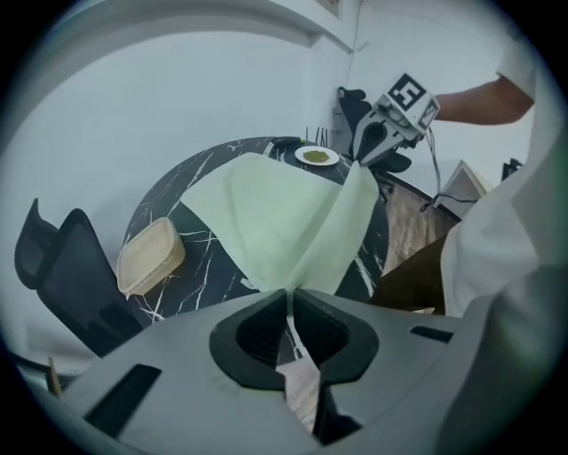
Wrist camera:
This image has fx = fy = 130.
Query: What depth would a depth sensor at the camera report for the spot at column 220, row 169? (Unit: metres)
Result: 0.406 m
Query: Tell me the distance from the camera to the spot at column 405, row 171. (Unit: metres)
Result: 1.421 m
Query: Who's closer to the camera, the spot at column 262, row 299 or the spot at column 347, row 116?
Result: the spot at column 262, row 299
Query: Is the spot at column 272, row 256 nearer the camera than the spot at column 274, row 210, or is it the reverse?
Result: the spot at column 272, row 256
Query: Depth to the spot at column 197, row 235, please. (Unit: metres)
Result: 0.257 m
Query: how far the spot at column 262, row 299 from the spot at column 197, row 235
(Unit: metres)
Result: 0.245 m
